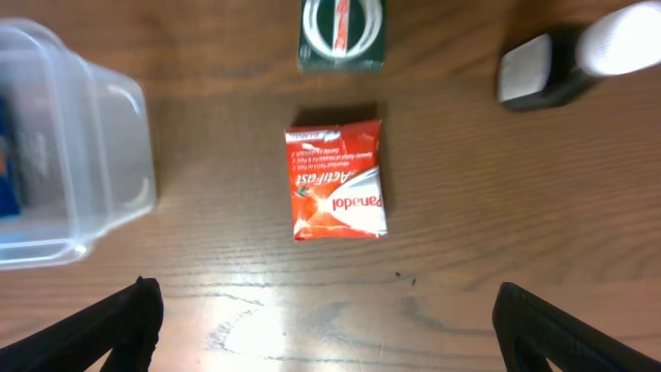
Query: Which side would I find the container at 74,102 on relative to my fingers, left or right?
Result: left
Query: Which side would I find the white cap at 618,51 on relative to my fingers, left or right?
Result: right
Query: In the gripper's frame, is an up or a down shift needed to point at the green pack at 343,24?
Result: up
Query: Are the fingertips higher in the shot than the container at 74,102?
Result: no
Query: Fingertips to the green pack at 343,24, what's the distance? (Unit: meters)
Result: 0.205 meters
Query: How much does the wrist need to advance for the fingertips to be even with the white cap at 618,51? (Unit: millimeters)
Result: 102 millimeters
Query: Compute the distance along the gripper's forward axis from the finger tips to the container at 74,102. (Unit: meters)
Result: 0.204 meters
